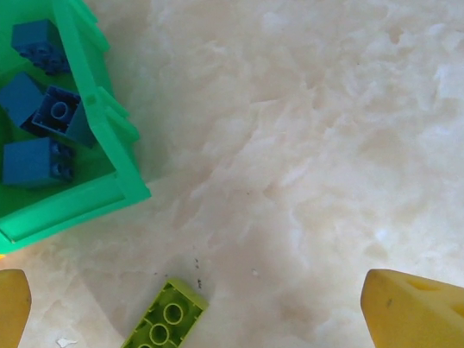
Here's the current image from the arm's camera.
Taking x to grow rightward, would the offset dx = x_object - x_centre for the larger blue lego at pixel (20,98) be negative or positive?
Answer: negative
Suppose the image is mirrored top-to-bottom; is the small blue lego at pixel (35,163) then positioned higher in it than the larger blue lego at pixel (20,98)?
Answer: yes
After giving the photo a quarter turn to the left, is the gripper above or below the small blue lego at pixel (35,163)?
Answer: above
